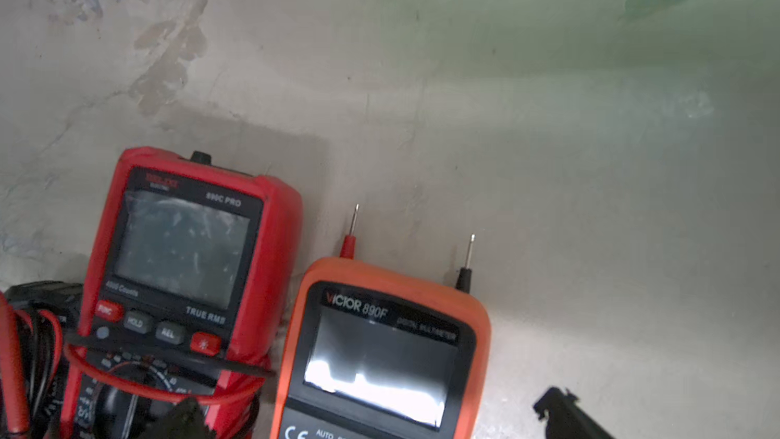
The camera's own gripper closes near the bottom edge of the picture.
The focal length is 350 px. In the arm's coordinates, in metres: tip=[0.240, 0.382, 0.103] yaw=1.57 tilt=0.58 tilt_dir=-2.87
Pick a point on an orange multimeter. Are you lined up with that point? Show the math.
Orange multimeter: pixel (383, 360)
Where the gripper would land: (394, 368)
Offset right in the picture ~ -0.004 m
Offset up in the picture ~ 0.003 m
Picture right, in the arm's axes = (cos(yaw), sin(yaw)) = (cos(1.57), sin(1.57)) = (0.001, 1.000)
Picture up, in the arm's axes = (-sin(yaw), cos(yaw)) = (-1.000, 0.001)
Move = offset right * picture right + offset up * picture up = -0.004 * (0.001, 1.000) + 0.003 * (-1.000, 0.001) = (-0.003, -0.004) m
New position = tip + move = (0.240, 0.382) + (-0.003, -0.004) = (0.237, 0.378) m
Length of the move = sqrt((-0.003)**2 + (-0.004)**2) = 0.005 m
Lined up (within 0.02 m)? 0.005 < 0.02, so yes
